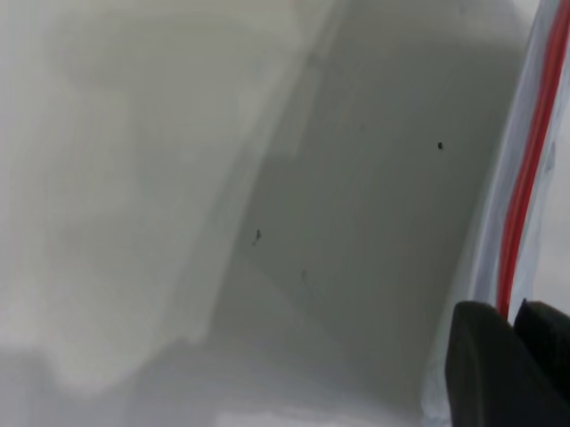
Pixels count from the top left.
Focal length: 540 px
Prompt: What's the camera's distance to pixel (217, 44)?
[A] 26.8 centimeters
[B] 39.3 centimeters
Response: [A]

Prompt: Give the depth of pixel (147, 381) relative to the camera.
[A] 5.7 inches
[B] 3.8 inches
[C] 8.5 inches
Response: [C]

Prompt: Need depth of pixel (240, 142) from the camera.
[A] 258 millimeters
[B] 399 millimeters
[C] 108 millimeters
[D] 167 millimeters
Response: [A]

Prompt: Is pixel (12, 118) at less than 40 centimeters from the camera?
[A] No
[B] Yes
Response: [B]

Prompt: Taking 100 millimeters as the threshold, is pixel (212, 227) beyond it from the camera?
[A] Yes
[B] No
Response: [A]

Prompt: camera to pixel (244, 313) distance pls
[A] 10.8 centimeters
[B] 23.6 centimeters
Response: [B]

